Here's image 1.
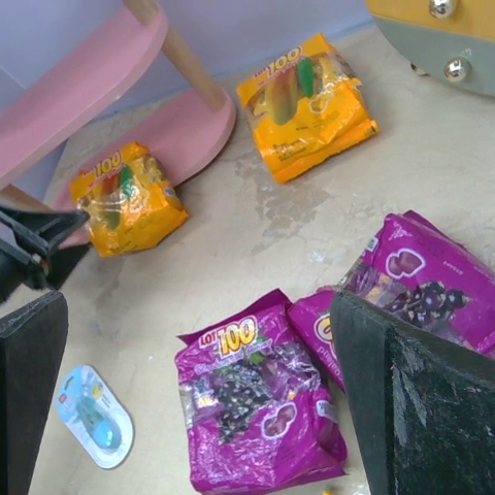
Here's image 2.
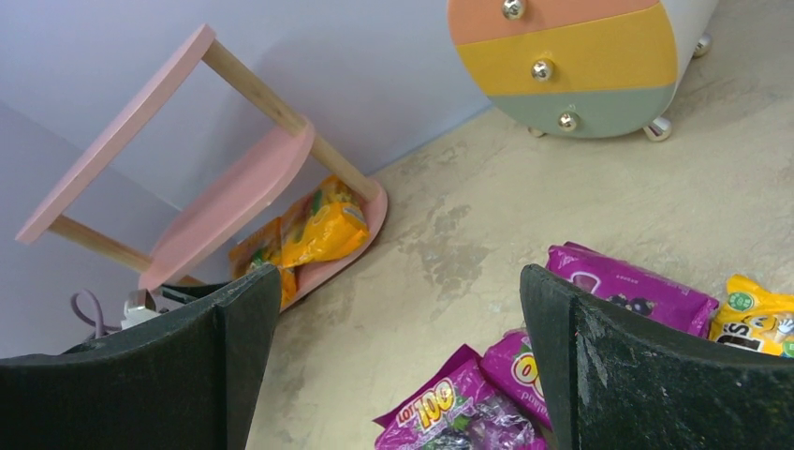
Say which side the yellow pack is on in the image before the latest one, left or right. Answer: Left
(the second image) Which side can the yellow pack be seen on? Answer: Right
